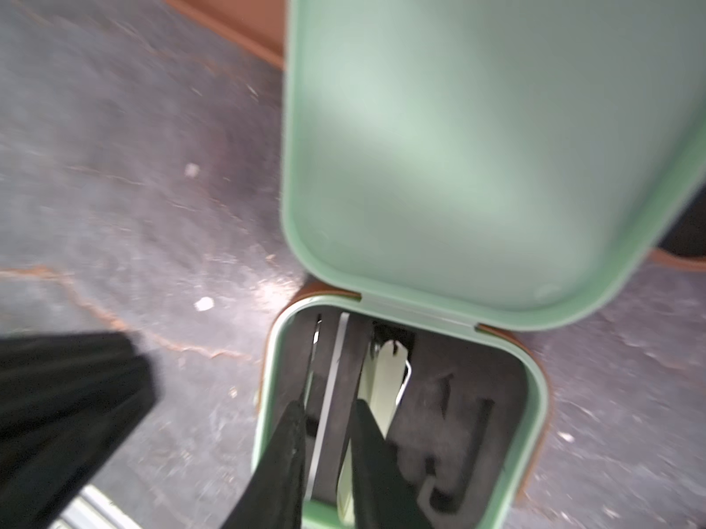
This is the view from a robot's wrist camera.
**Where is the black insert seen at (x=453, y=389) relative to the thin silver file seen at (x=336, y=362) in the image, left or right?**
Right.

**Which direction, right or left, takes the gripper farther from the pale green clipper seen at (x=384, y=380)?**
Left.

